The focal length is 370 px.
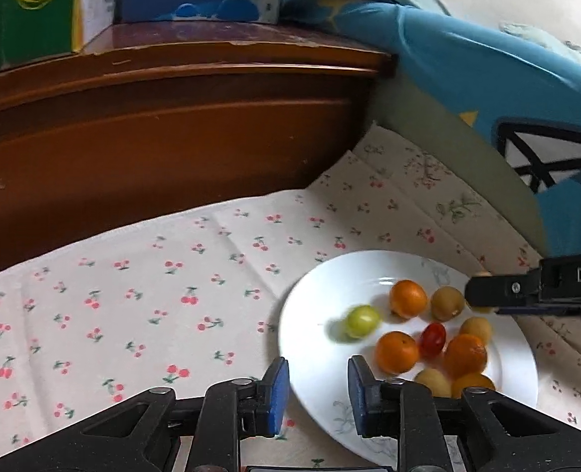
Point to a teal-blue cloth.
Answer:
(520, 104)

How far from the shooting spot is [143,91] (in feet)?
0.919

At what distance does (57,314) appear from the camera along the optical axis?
0.776 ft

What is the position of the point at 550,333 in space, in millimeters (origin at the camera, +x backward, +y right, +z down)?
(-247, 214, 76)

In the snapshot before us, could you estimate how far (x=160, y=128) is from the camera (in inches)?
12.15

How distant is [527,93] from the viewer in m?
0.237

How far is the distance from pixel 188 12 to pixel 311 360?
1.574 ft

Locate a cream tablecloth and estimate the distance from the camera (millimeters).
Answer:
(118,309), 252 millimeters

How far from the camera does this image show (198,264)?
30.2 cm

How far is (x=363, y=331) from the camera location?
24.9cm

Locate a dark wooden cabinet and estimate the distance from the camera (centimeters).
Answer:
(144, 129), 30.1 centimeters

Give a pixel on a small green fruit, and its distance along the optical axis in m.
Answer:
(362,322), 0.248 m

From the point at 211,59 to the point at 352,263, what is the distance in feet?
0.685

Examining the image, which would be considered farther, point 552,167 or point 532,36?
point 532,36

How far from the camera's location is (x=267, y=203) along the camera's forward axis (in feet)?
1.228

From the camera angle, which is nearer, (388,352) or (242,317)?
(388,352)

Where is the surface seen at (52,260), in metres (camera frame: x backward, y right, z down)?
(-0.274, -0.205, 0.016)

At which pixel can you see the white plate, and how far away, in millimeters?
(310, 330), 254 millimeters

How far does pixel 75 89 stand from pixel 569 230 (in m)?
0.388

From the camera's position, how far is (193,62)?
0.901 feet

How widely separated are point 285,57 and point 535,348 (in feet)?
1.102

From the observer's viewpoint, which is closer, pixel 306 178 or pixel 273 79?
pixel 273 79
